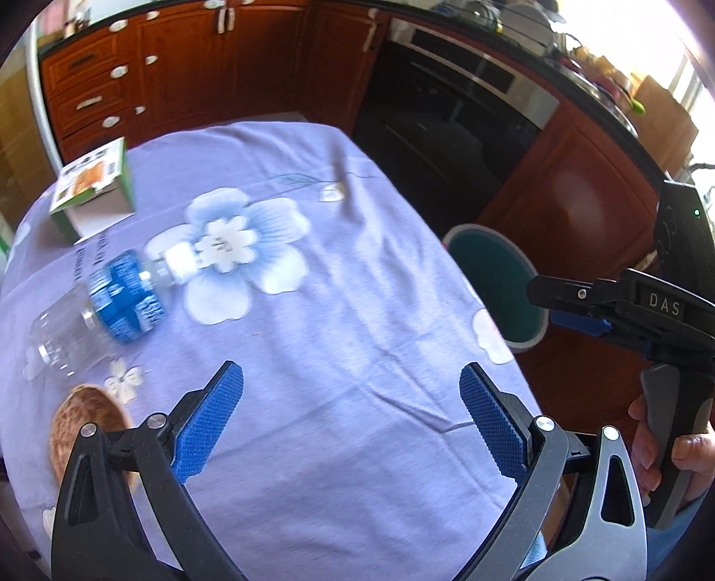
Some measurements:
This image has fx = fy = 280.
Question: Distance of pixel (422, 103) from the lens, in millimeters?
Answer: 637 millimeters

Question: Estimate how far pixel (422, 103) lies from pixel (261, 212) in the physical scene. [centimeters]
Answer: 66.0 centimeters

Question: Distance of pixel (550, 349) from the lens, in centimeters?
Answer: 57.2 centimeters

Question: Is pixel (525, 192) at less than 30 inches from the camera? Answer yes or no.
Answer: yes

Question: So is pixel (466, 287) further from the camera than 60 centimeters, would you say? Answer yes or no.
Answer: no

